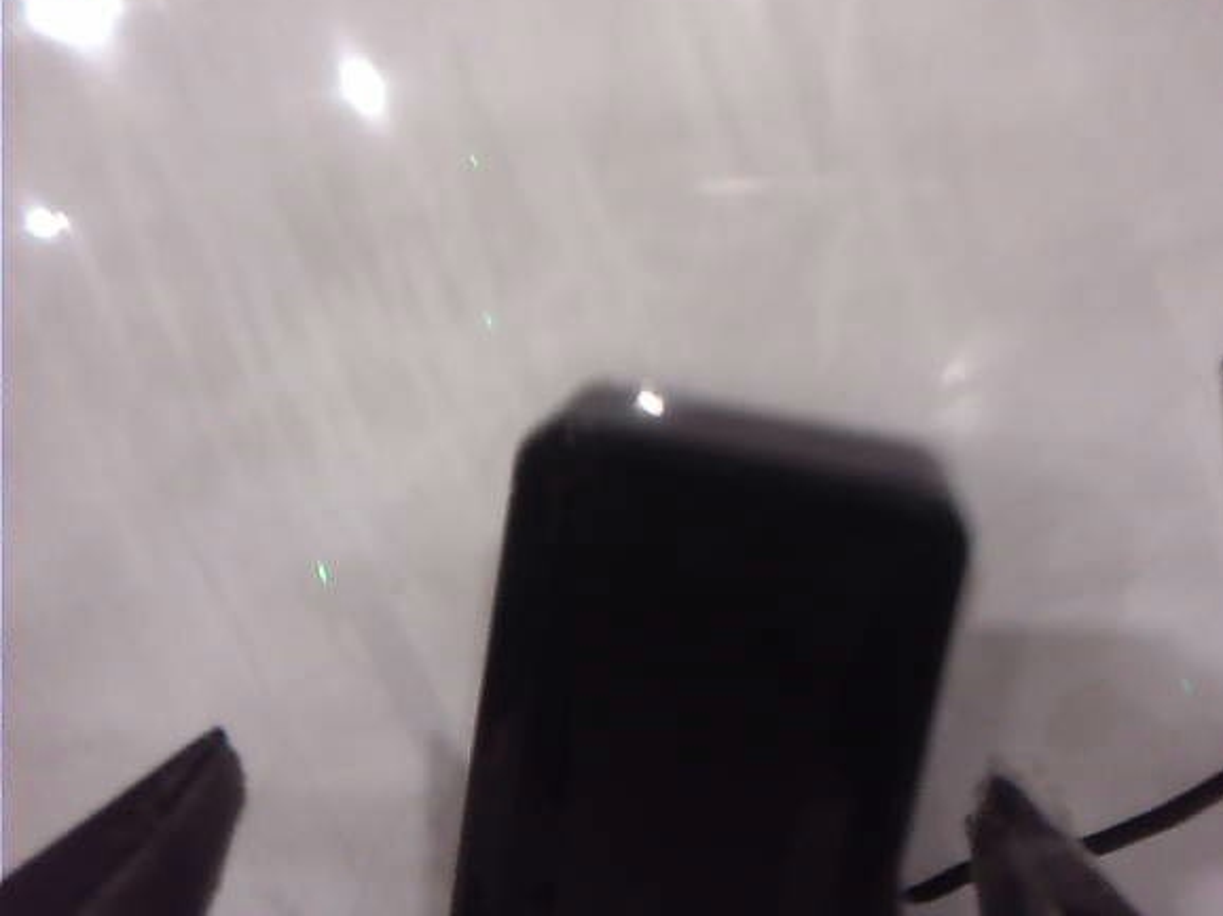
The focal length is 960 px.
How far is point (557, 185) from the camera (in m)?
0.132
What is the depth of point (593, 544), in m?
0.133
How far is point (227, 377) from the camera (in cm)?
14.2
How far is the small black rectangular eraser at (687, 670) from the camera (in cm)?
13.8
